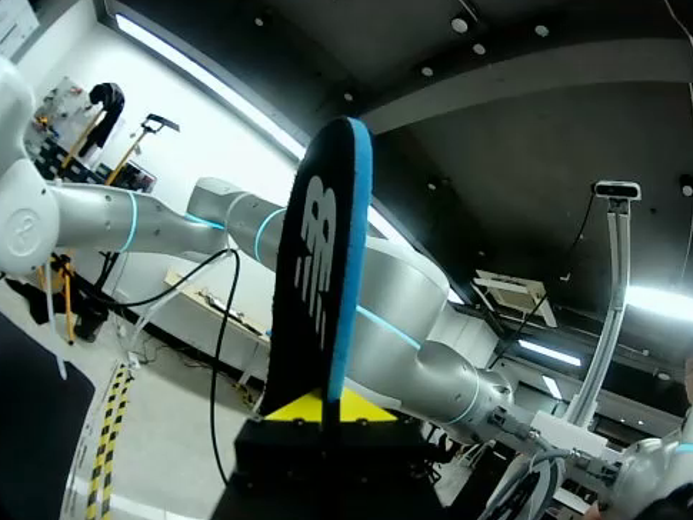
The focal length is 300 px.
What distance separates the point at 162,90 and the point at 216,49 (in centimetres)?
71.8

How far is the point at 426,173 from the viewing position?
3272mm

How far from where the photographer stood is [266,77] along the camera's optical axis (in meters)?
2.647

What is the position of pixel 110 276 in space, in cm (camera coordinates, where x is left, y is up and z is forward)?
(233.3, -11.7, 232.1)

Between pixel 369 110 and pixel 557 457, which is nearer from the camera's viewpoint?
pixel 557 457

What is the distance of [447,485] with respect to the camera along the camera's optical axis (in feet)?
10.520

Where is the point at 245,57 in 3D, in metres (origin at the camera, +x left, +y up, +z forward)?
(0.999, 2.125, 2.482)

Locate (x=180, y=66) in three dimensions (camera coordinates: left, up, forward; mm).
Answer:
(1740, 2165, 2411)

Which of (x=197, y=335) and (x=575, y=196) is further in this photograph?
(x=197, y=335)

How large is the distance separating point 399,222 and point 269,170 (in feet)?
5.288

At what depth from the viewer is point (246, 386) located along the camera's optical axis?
3.137 m

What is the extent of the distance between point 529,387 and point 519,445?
18.873 ft

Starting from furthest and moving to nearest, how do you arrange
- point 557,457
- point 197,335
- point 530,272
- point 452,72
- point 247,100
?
point 530,272, point 197,335, point 247,100, point 452,72, point 557,457

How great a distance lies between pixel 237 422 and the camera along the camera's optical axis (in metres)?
2.243

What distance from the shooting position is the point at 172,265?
8.737ft

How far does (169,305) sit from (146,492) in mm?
2105

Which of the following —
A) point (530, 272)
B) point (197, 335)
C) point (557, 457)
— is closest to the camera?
point (557, 457)

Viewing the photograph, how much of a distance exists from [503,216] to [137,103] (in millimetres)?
4085

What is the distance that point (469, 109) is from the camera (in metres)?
2.149

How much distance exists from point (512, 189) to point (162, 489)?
3549mm

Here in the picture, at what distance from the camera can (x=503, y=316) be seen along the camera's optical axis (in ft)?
13.867

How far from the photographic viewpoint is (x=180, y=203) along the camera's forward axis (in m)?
2.646

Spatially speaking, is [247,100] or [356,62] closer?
[356,62]
